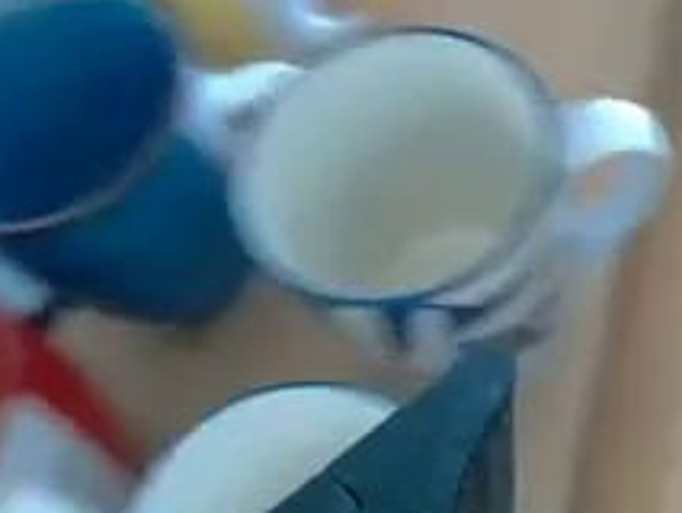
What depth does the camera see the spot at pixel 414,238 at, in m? 0.286 meters, roughly.
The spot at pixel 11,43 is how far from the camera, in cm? Around 34.6 centimeters.
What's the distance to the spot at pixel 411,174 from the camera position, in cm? 28.8 centimeters from the camera.
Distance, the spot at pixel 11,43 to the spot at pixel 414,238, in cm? 14.9 centimeters or so.
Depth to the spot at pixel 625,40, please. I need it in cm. About 39.8 centimeters.
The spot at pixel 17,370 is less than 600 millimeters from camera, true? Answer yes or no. Yes.
